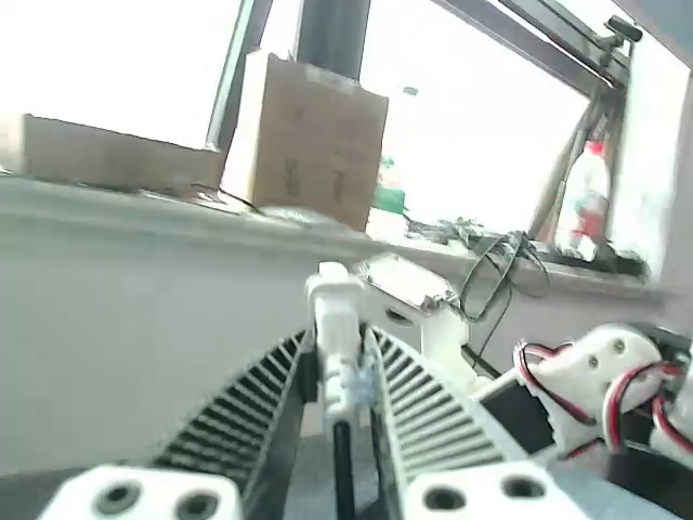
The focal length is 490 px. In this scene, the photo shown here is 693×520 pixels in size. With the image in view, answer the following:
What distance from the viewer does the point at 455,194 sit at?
1.240 meters

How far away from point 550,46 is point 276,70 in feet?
3.581

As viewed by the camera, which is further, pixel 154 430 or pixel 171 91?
pixel 171 91

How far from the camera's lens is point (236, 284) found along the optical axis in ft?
1.806

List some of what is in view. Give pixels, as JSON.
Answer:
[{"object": "white plug", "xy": [338, 314]}]

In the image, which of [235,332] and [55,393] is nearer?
[55,393]

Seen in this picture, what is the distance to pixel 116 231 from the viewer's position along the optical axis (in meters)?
0.460

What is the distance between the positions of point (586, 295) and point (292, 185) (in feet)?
2.466

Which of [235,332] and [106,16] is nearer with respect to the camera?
[235,332]

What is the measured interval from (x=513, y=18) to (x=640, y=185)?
553 millimetres

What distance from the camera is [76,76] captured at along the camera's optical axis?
691 millimetres

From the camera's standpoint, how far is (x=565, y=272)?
3.289 ft

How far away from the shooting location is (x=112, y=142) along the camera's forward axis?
0.449 m

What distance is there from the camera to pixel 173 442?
85 millimetres

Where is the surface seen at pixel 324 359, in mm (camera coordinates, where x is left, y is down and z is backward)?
(5, 24, -119)

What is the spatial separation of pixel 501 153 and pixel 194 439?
1.356 m

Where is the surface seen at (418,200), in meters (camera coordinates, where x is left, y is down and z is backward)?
(-0.171, -0.140, -1.159)

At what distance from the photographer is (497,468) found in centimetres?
7.7
